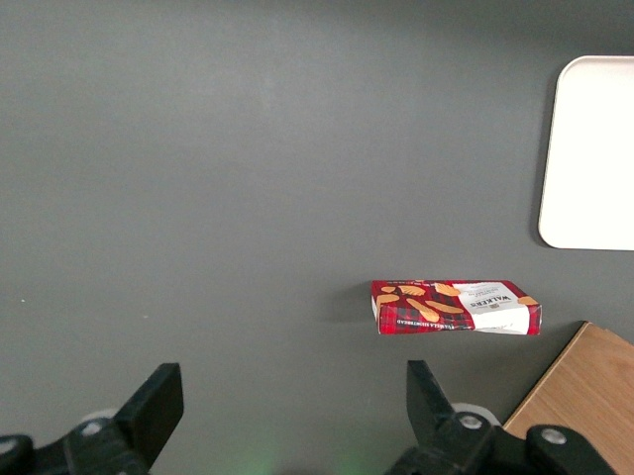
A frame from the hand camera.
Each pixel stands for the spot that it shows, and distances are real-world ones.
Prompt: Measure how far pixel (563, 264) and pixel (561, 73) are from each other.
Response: 274 millimetres

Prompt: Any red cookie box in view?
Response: yes

